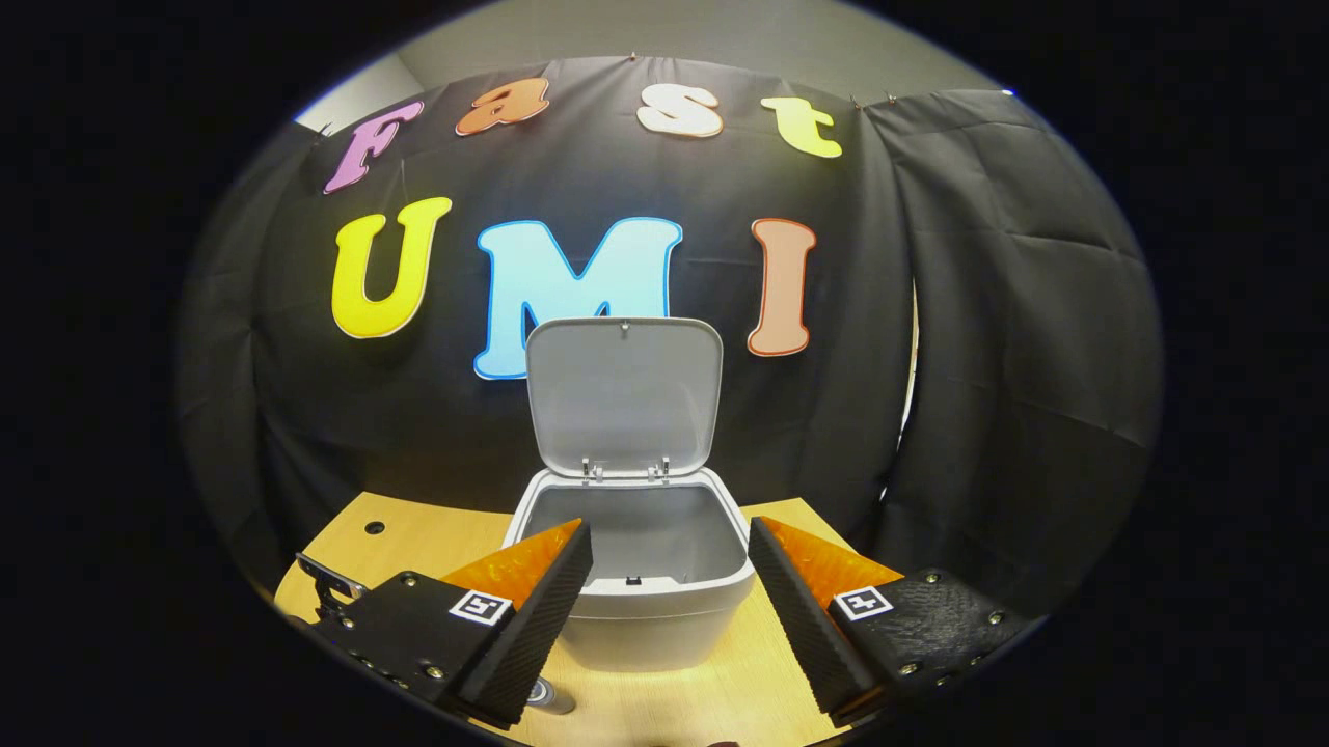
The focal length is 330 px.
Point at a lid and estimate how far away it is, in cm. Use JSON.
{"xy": [620, 371], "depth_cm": 30.4}
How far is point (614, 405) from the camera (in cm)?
31.8
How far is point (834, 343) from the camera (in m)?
0.647
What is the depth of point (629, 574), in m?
0.412
